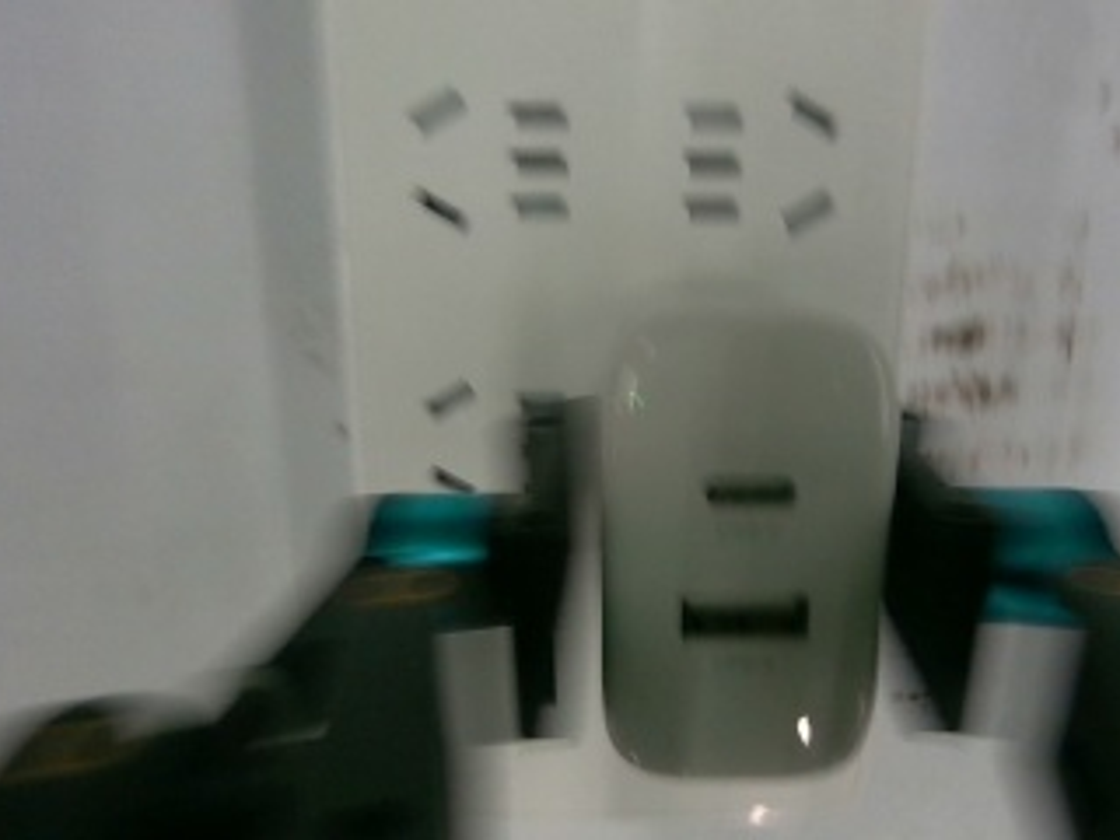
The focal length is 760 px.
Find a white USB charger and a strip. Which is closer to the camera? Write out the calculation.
White USB charger: at (747, 544), depth ≈ 8.7 cm
Strip: at (442, 208), depth ≈ 11.0 cm
Compare the depths: 8.7 < 11.0
Closer to the camera: white USB charger
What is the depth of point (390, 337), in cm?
11.4
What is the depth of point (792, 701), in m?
0.090
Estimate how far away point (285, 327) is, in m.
0.141
